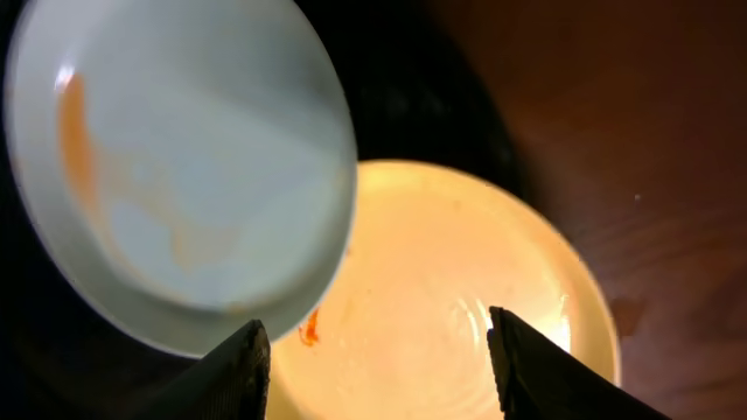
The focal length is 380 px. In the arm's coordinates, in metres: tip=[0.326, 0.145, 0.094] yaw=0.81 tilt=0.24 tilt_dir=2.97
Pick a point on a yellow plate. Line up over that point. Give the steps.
Yellow plate: at (468, 268)
Where the gripper would land: (397, 231)
Offset right in the image ~ 0.036 m
Offset up in the image ~ -0.018 m
Image right, in the arm's axes = (cos(yaw), sin(yaw)) = (cos(0.81), sin(0.81)) = (0.689, 0.724)
Image up, in the arm's axes = (-sin(yaw), cos(yaw)) = (-0.724, 0.689)
Move = offset right * image right + offset up * image up = 0.036 * (0.689, 0.724) + (-0.018) * (-0.724, 0.689) = (0.038, 0.014) m
Target = tip + move = (0.326, 0.145) + (0.038, 0.014) = (0.364, 0.159) m
Distance to move = sqrt(0.038**2 + 0.014**2) = 0.040 m
Already lined up (within 0.02 m)? 0.040 >= 0.02, so no
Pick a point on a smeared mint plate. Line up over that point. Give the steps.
Smeared mint plate: at (175, 175)
Where the gripper would land: (397, 231)
Offset right in the image ~ -0.120 m
Offset up in the image ~ 0.026 m
Image right, in the arm's axes = (cos(yaw), sin(yaw)) = (cos(0.81), sin(0.81)) = (0.689, 0.724)
Image up, in the arm's axes = (-sin(yaw), cos(yaw)) = (-0.724, 0.689)
Move = offset right * image right + offset up * image up = -0.120 * (0.689, 0.724) + 0.026 * (-0.724, 0.689) = (-0.102, -0.069) m
Target = tip + move = (0.326, 0.145) + (-0.102, -0.069) = (0.224, 0.076) m
Distance to move = sqrt((-0.102)**2 + (-0.069)**2) = 0.123 m
Already lined up (within 0.02 m)? 0.123 >= 0.02, so no
